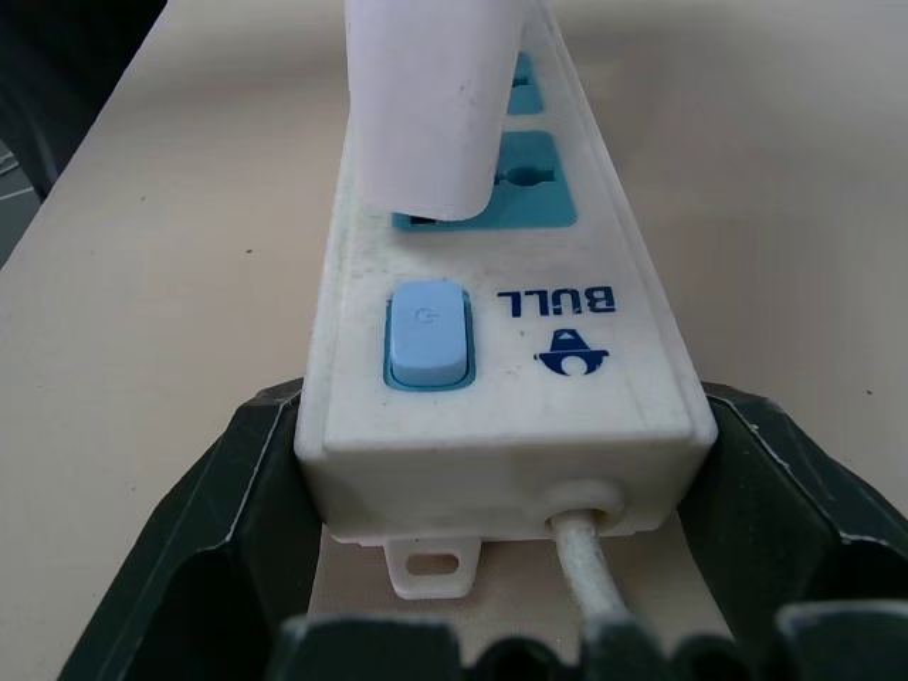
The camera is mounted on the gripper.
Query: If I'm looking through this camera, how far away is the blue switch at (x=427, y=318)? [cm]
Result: around 8.0 centimetres
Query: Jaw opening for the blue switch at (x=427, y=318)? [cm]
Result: around 1.1 centimetres
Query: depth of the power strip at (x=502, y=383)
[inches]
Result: around 3.0 inches
